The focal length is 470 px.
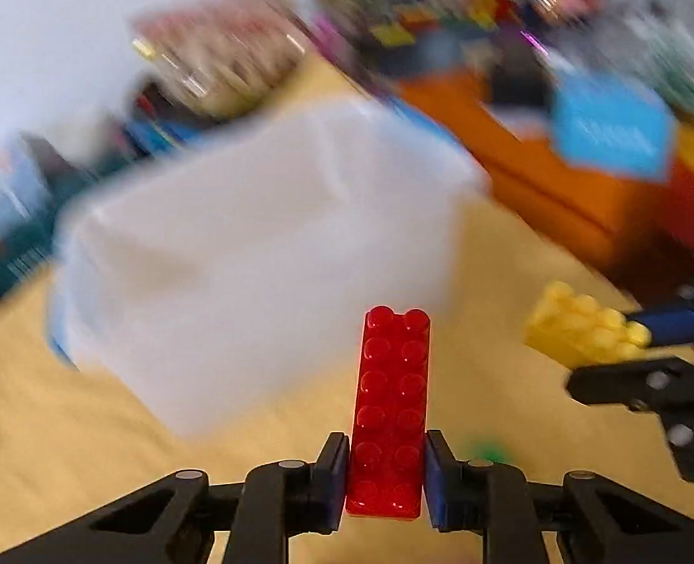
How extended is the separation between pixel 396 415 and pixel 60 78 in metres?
0.702

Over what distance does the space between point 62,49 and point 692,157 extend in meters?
0.795

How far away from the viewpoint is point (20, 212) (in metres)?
0.492

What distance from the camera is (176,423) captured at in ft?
0.899

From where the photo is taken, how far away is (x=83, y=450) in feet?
0.981

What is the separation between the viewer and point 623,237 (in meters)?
0.361

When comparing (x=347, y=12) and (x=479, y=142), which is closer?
(x=479, y=142)

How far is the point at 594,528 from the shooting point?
6.2 centimetres

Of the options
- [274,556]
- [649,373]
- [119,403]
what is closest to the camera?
[274,556]

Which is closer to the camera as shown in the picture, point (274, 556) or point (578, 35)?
point (274, 556)

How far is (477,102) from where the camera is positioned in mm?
439

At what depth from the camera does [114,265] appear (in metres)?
0.335

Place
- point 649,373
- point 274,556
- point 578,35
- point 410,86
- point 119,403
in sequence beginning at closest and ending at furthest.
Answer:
point 274,556, point 649,373, point 119,403, point 578,35, point 410,86

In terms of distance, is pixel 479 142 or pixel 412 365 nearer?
pixel 412 365

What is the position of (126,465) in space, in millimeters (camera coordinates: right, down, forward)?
(-161, 127, 288)

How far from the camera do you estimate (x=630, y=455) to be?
236mm

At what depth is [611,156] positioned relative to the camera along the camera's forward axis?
1.041ft

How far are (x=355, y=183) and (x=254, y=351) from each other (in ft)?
0.656

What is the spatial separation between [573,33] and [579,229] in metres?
0.239

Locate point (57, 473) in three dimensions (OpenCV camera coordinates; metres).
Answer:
(-0.226, 0.140, 0.285)

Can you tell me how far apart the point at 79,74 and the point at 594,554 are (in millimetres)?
763

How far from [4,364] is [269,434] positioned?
0.998 feet

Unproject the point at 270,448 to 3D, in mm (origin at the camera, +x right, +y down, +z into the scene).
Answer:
(-51, 108, 288)
